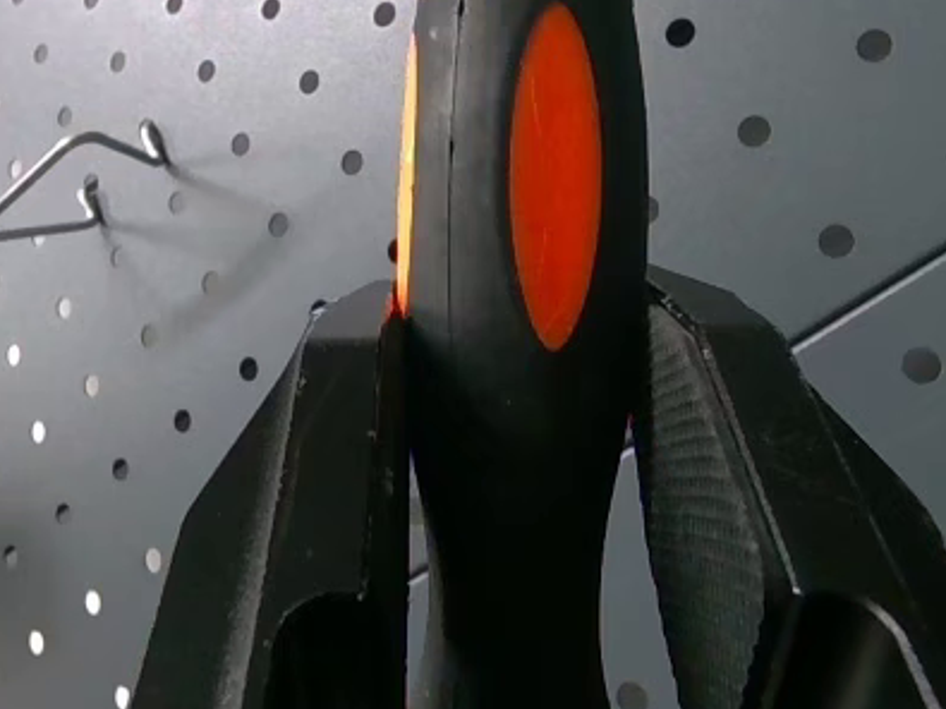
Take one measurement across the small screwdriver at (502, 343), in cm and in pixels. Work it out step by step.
True size ≈ 2.2 cm
Endpoints: (405, 343), (645, 343)
Size in pixels = 645 - 405 = 240 px
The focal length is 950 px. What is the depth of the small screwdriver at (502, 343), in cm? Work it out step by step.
Depth = focal length × true size / size in pixels = 950 × 2.2 / 240 = 8.7 cm
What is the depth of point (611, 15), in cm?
8.8
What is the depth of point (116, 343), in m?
0.255
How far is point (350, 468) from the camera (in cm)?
6.9
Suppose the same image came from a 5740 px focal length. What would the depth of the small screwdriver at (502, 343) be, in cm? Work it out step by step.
Depth = focal length × true size / size in pixels = 5740 × 2.2 / 240 = 52.6 cm
